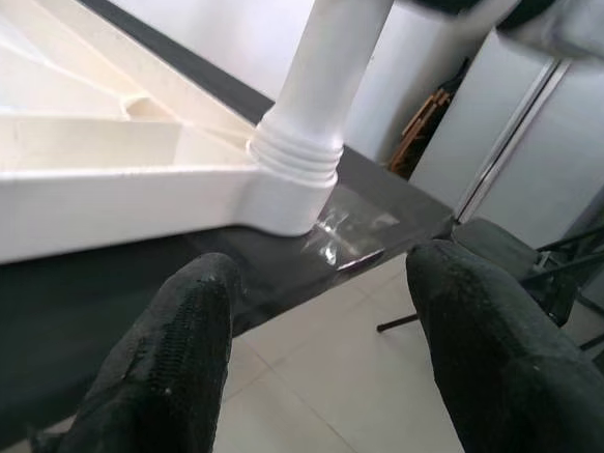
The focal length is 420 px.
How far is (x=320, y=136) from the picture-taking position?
0.246 meters

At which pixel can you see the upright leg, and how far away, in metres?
(296, 159), 0.245 metres

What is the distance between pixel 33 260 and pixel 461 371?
0.172 meters

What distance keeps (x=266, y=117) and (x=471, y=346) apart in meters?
0.206

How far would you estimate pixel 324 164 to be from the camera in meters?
0.253

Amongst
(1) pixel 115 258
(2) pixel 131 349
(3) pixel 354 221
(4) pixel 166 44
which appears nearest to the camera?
(2) pixel 131 349

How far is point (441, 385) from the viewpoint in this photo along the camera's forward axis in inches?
3.21

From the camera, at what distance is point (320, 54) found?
0.748 feet

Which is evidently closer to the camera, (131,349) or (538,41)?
(131,349)

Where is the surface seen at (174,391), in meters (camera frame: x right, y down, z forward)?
(-0.018, 0.024, 0.060)

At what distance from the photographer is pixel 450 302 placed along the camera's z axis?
78 millimetres

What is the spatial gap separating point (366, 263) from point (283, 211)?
0.066 metres

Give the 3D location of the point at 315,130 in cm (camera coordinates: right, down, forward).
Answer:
(0.7, -5.6, 24.4)

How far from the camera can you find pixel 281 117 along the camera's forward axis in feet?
0.806

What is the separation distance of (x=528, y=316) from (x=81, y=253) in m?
0.182

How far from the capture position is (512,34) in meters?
0.226

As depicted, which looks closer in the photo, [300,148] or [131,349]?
[131,349]

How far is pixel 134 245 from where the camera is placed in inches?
8.21
